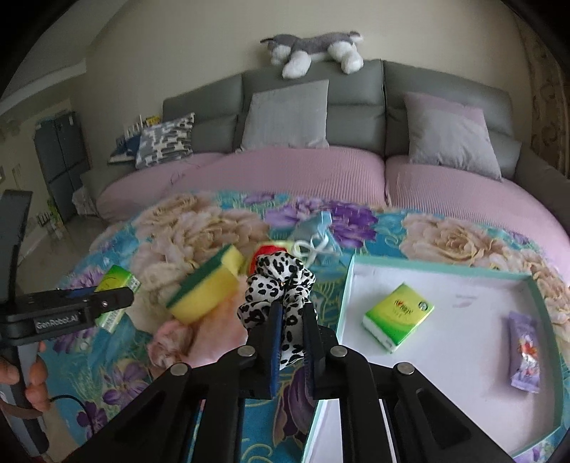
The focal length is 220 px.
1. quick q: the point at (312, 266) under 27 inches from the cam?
Yes.
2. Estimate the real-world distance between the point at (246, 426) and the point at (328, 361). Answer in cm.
~13.8 centimetres
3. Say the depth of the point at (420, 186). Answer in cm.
Looks like 48.3 centimetres.
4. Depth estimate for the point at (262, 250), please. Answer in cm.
Approximately 23.4 centimetres.
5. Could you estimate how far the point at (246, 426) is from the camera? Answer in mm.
It's 141 millimetres away.
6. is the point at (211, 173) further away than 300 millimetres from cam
Yes.
